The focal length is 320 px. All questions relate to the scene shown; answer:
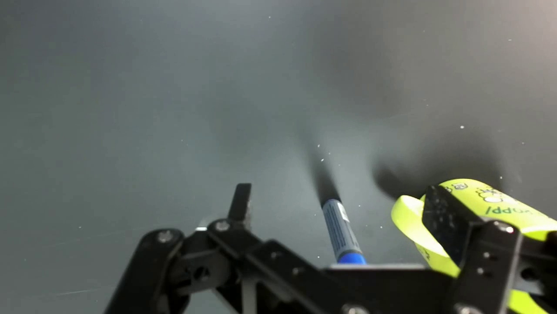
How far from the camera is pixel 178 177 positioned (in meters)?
0.288

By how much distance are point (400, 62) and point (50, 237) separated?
356mm

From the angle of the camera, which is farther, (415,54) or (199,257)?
(415,54)

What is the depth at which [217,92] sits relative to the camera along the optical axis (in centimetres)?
26.8

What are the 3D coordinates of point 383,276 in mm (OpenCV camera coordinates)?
(30, 34, 93)

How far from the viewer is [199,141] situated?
27.9cm

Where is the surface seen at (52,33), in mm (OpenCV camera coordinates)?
(-184, -101, 259)

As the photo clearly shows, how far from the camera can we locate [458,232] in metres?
0.130

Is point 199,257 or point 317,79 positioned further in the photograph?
point 317,79

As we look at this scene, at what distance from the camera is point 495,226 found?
11.5 centimetres

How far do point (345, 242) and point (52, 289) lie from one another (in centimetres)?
30.3

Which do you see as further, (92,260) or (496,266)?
(92,260)

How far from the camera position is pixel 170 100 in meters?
0.270

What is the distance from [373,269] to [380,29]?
8.41 inches

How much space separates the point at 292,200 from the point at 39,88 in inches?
9.33

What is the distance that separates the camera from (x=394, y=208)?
0.247 meters

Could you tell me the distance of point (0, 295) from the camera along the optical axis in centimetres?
32.4

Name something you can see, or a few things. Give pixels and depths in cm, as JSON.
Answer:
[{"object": "marker", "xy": [341, 231], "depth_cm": 22.9}, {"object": "mug", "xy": [500, 202], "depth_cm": 22.7}]
